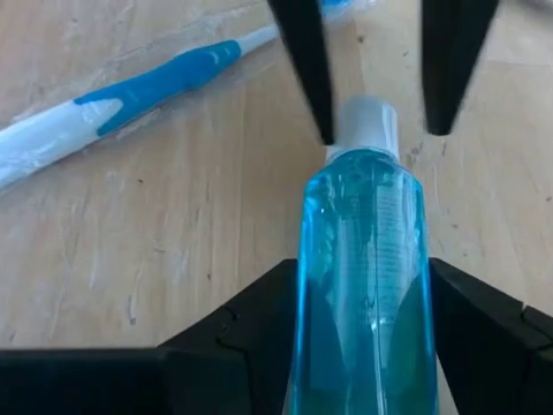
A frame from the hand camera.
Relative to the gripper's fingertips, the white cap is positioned 0 centimeters right, 4 centimeters up and 2 centimeters forward.
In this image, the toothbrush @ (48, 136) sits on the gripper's left.
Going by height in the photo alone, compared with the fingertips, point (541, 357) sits lower.
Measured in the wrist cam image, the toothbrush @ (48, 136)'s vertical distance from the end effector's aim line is 4 centimeters up.
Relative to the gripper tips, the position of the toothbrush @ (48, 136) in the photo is higher.
